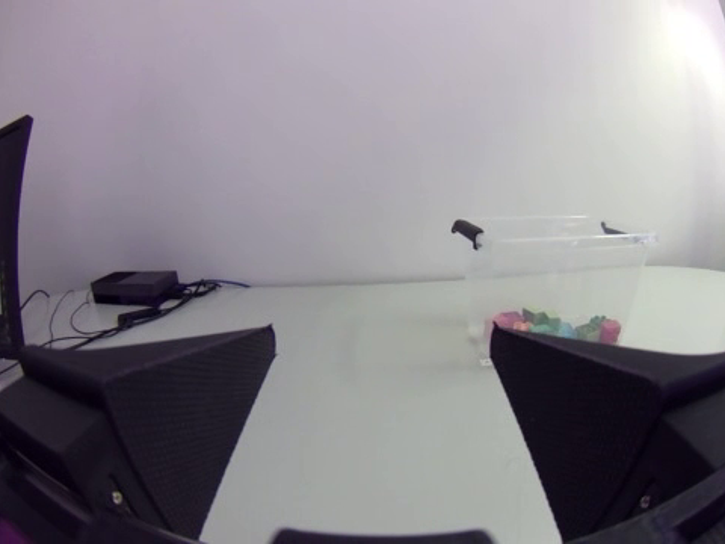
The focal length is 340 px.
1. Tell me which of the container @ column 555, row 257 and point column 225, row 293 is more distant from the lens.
point column 225, row 293
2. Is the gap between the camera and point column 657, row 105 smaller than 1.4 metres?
yes
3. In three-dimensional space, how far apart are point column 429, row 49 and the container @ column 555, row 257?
roughly 0.574 metres
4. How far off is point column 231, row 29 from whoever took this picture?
roughly 0.640 metres
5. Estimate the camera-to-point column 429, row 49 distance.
roughly 0.647 metres
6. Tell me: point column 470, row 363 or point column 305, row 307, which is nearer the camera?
point column 470, row 363
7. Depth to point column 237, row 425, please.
roughly 0.081 metres
